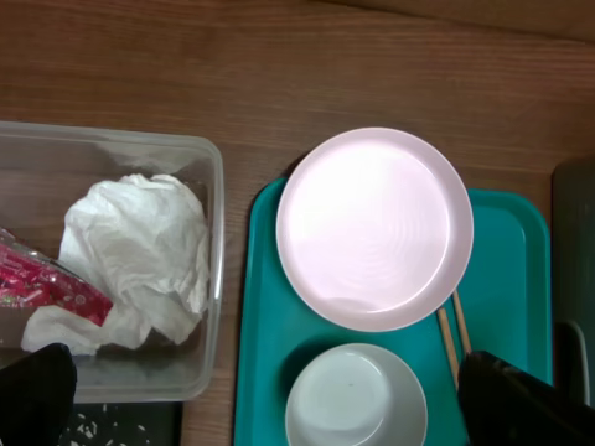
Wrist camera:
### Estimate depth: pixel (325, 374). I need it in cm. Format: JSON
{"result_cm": 37.1}

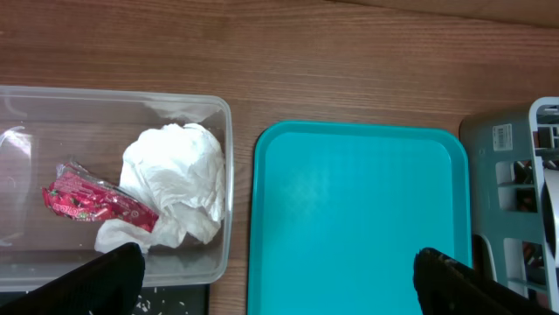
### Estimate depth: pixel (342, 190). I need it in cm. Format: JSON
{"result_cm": 39.4}

